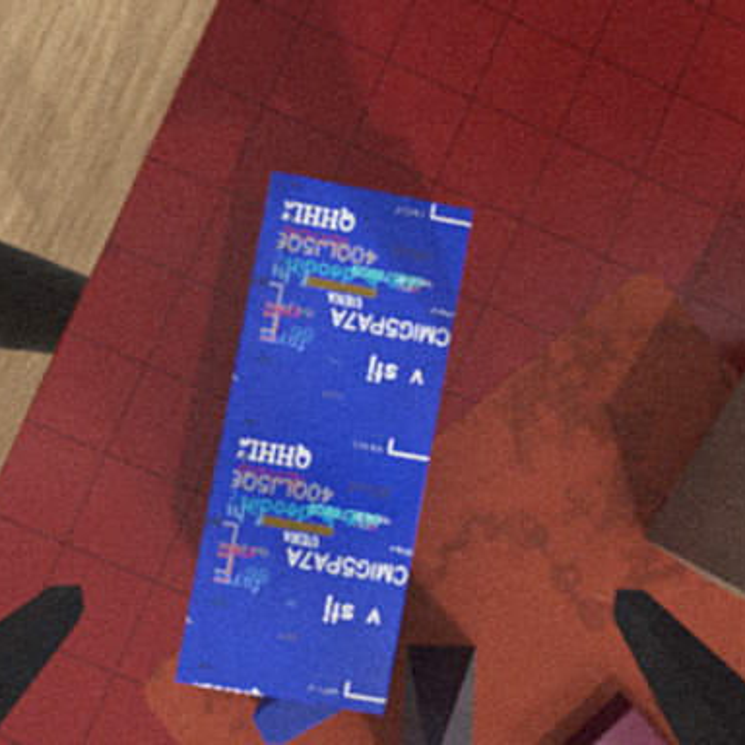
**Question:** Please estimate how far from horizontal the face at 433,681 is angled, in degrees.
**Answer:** 90

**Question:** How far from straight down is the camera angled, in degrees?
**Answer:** 2

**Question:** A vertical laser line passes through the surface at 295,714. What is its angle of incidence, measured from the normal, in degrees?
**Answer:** 0

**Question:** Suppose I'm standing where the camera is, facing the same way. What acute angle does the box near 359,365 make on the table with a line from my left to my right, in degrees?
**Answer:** 80

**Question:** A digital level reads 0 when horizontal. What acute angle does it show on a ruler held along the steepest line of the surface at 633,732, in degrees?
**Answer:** 0

